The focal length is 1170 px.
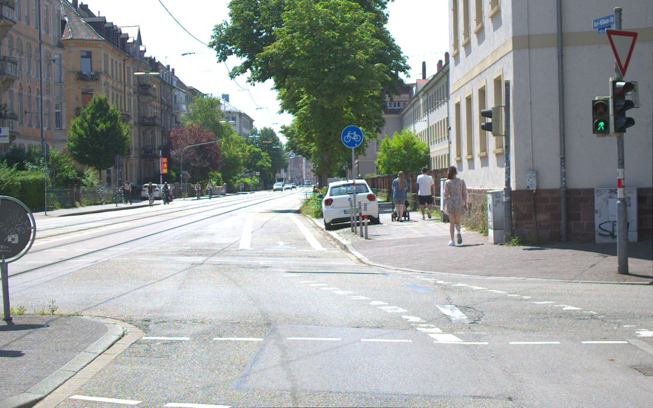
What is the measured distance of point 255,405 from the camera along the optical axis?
7.99m

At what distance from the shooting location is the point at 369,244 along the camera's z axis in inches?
1071

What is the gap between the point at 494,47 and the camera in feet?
90.1

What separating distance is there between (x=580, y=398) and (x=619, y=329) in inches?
155

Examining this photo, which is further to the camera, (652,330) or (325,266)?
(325,266)

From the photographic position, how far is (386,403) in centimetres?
813

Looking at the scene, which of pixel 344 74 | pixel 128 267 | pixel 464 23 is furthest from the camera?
pixel 344 74

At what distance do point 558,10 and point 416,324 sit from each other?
39.9ft

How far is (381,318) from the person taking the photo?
12904 mm

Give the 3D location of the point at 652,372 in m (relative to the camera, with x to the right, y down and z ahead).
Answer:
(2.70, 1.41, 9.61)

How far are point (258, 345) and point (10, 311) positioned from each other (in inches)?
148

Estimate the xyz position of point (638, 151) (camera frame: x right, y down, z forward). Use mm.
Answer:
(6042, -928, 22446)

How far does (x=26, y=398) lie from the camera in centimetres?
805

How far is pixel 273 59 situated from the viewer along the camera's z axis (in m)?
65.7

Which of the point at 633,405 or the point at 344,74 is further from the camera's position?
the point at 344,74

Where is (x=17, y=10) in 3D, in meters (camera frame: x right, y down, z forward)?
(-20.53, -12.57, 77.87)

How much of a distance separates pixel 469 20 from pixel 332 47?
1933 cm

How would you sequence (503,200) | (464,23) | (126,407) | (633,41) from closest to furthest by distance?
(126,407)
(633,41)
(503,200)
(464,23)

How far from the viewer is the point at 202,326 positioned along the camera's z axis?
12059 millimetres

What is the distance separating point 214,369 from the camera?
9.55 meters

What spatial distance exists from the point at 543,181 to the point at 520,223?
985 millimetres

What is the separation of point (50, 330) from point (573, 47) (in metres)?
14.3
